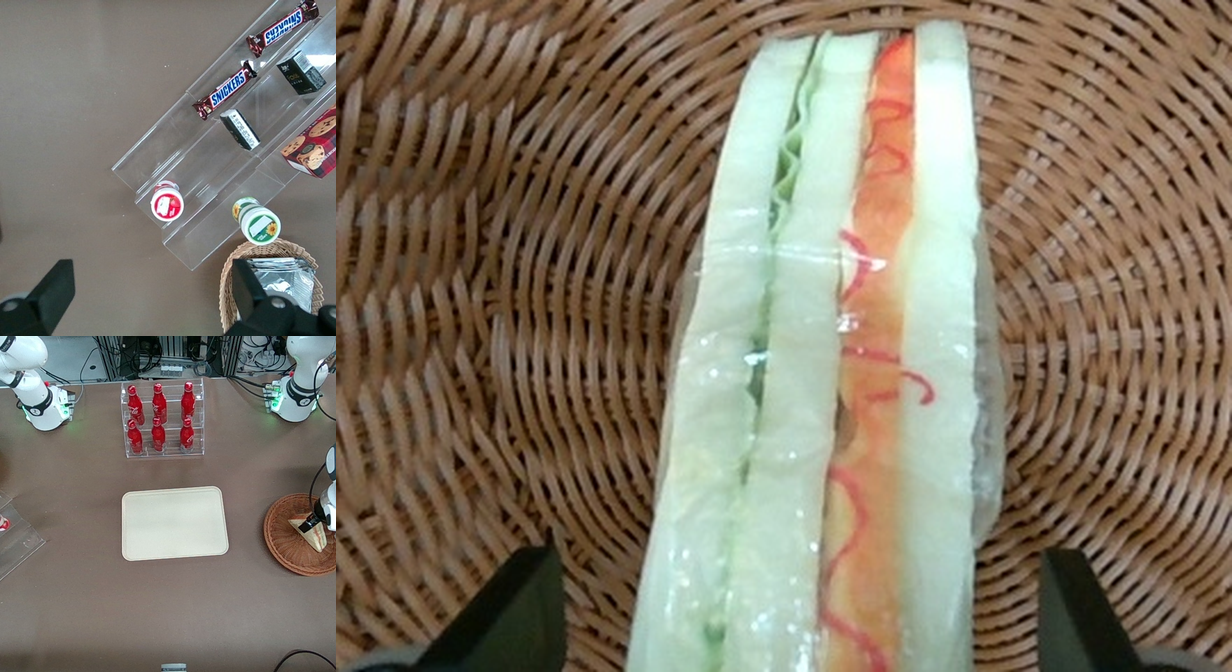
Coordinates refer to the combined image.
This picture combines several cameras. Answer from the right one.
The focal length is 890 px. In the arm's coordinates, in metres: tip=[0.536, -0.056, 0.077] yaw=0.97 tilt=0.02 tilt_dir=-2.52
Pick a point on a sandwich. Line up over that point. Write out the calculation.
Sandwich: pixel (822, 412)
Going straight down, the gripper lands at: (807, 570)
Gap right in the image ≈ 0.005 m
Gap up in the image ≈ 0.036 m
Image right, in the arm's axes = (cos(yaw), sin(yaw)) = (cos(0.97), sin(0.97)) = (0.565, 0.825)
Image up, in the arm's axes = (-sin(yaw), cos(yaw)) = (-0.825, 0.565)
Move = gap right × image right + gap up × image up = 0.005 × (0.565, 0.825) + 0.036 × (-0.825, 0.565) = (-0.027, 0.024) m
Goal = tip + move = (0.536, -0.056) + (-0.027, 0.024) = (0.509, -0.032) m
Distance to move = √((-0.027)² + 0.024²) = 0.036 m
Already lined up (within 0.02 m)? 0.036 ≥ 0.02, so no
